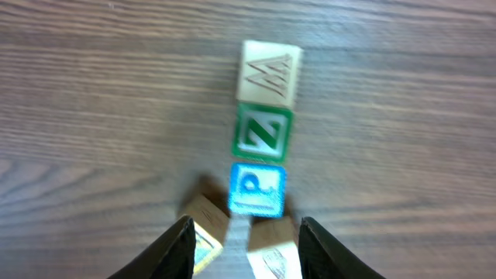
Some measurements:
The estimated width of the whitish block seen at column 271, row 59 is 0.029m.
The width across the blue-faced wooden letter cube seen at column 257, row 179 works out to 0.030m.
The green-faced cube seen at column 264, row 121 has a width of 0.028m.
